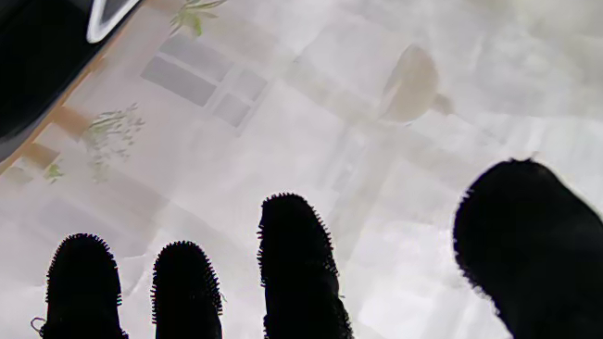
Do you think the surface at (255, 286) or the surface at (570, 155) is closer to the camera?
The surface at (255, 286)
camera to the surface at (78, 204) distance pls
~545 mm
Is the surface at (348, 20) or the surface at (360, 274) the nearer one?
The surface at (360, 274)
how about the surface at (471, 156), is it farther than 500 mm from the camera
Yes
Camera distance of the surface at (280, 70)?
~657 mm
